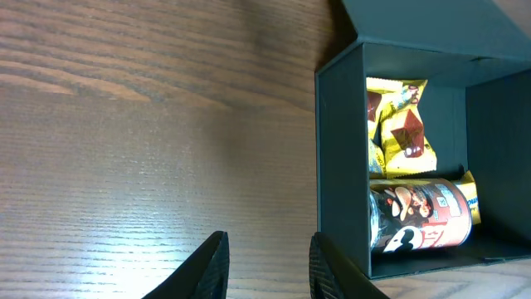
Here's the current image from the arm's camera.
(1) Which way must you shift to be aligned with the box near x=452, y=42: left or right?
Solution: Right.
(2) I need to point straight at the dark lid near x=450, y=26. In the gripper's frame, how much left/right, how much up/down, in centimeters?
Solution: Right 16.8 cm; up 6.6 cm.
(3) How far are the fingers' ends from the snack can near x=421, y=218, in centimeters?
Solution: 17.7 cm.
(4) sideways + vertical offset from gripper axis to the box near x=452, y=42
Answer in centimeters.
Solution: Right 16.1 cm; up 5.4 cm.
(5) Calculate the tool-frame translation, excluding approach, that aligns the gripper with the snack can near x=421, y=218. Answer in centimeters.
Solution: Right 12.5 cm; down 7.5 cm.
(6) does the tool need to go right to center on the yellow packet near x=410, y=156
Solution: Yes.
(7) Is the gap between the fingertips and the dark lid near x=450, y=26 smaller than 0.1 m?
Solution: No.
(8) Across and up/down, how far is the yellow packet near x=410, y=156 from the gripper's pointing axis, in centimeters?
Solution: Right 13.6 cm; down 4.6 cm.
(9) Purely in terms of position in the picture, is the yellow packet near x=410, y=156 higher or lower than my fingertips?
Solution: Higher.
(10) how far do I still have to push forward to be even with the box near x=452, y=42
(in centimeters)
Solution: 17.9 cm.
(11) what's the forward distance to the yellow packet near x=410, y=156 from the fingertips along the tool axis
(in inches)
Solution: 6.2 in.
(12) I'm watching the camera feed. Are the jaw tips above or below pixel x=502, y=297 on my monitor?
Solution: Above.
